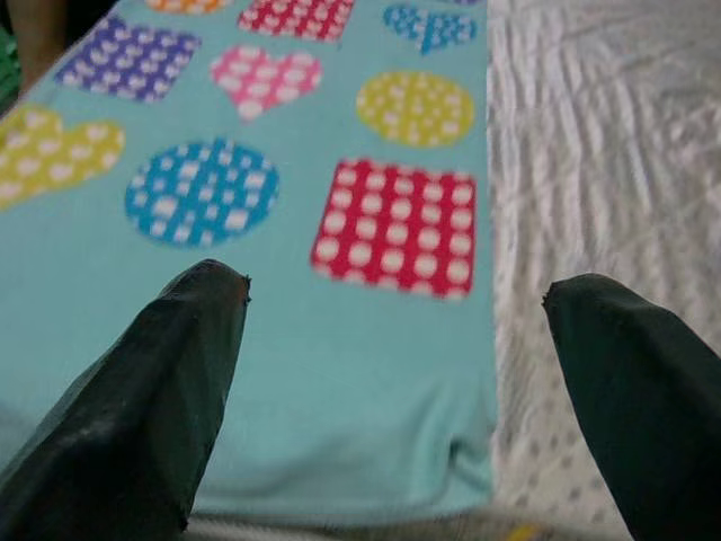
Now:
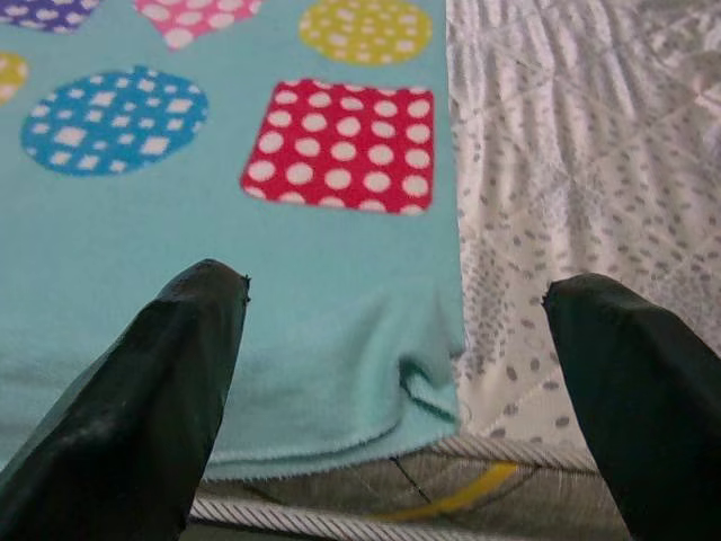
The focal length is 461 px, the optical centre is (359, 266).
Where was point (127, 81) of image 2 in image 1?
[209, 153]
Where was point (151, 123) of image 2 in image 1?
[232, 197]
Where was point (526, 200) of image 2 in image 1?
hidden
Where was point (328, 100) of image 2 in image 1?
[383, 182]
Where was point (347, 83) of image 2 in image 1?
[400, 165]
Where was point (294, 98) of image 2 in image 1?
[354, 178]
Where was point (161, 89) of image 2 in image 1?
[238, 163]
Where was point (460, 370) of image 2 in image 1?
[493, 444]
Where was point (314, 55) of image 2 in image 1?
[370, 134]
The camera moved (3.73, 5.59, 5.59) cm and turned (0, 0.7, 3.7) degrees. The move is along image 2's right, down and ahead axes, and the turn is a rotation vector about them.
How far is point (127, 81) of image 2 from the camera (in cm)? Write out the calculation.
Match in image 1: (209, 153)
Lens distortion: small
Without the rotation = (209, 153) rotated by (0, -0.7, -3.7) degrees = (196, 163)
Parallax in y = 163 − 81 = 82 px
Pixels from centre = 163 − 266 = -103 px
Depth = (focal length × move down − pixels from centre × move ahead) ÷ parallax = (461 × 5.59 − (-103) × 5.59) ÷ 82 = (2576.99 − (-575.77)) ÷ 82 = 3152.76 ÷ 82 = 38.4 cm
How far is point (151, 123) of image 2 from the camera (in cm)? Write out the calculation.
Match in image 1: (232, 197)
Lens distortion: small
Without the rotation = (232, 197) rotated by (0, -0.7, -3.7) degrees = (222, 205)
Parallax in y = 205 − 123 = 82 px
Pixels from centre = 205 − 266 = -61 px
Depth = (focal length × move down − pixels from centre × move ahead) ÷ parallax = (461 × 5.59 − (-61) × 5.59) ÷ 82 = (2576.99 − (-340.99)) ÷ 82 = 2917.98 ÷ 82 = 35.6 cm
